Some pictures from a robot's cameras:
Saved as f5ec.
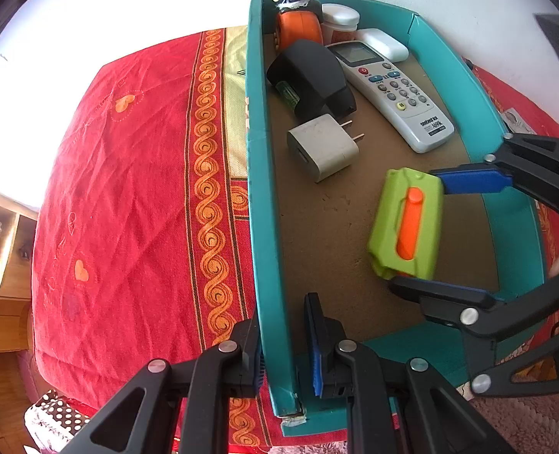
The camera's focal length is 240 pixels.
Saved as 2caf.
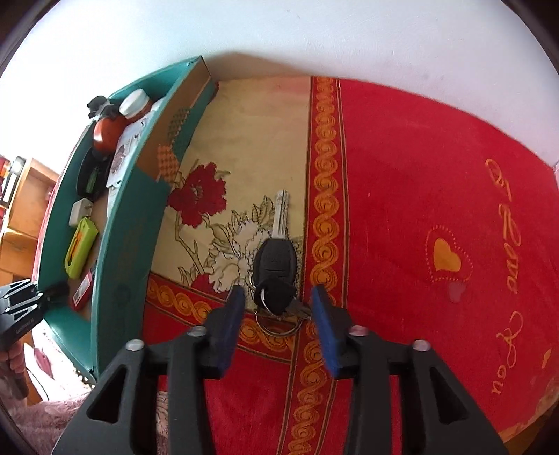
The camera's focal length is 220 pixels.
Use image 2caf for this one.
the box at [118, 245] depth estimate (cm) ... 12.6
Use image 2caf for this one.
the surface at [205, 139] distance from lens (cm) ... 18.9
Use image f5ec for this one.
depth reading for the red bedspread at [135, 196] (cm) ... 14.1
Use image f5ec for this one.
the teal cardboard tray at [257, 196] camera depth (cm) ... 8.6
